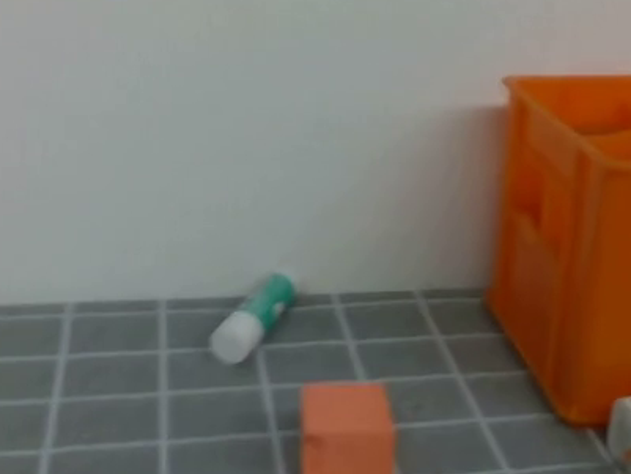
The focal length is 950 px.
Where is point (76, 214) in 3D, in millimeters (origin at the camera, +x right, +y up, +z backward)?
(-135, 12, -552)

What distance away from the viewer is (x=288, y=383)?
1.612 ft

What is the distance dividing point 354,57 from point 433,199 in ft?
0.324

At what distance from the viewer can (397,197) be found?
56.9 cm

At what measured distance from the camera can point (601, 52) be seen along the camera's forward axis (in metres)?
0.542

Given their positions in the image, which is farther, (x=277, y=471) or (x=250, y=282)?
(x=250, y=282)

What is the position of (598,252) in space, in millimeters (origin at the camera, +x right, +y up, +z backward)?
(126, -7, -417)

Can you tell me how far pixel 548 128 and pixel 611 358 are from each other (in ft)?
0.380

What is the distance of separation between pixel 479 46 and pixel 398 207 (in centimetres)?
10.4

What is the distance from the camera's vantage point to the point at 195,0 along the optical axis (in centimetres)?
51.2

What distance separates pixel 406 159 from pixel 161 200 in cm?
14.4

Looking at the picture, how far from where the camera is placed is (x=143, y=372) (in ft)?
1.641

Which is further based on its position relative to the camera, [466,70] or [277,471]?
[466,70]

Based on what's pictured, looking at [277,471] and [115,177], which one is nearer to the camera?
[277,471]

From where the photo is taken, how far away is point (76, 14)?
50.9 centimetres

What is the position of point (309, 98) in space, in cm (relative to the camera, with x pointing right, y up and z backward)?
(-0.3, 7.7, -53.9)

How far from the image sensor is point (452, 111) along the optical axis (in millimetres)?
550

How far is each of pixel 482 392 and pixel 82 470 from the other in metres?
0.200

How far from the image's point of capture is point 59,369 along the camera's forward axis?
50.3cm

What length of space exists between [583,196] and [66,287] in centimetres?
30.7

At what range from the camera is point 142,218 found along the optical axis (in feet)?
1.827
